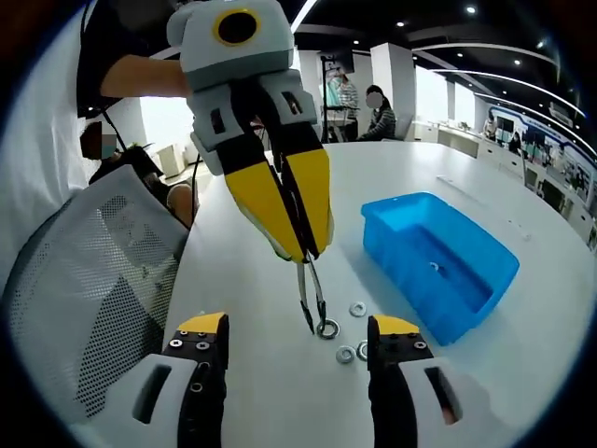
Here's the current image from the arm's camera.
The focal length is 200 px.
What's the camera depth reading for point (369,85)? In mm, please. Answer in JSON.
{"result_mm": 3211}
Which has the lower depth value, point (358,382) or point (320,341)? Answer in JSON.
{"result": "point (358,382)"}
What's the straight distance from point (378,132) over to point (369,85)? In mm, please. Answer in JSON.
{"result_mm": 2524}
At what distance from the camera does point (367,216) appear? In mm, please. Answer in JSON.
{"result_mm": 195}
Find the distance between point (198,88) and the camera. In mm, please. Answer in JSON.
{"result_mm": 96}
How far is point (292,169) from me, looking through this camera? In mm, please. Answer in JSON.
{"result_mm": 87}
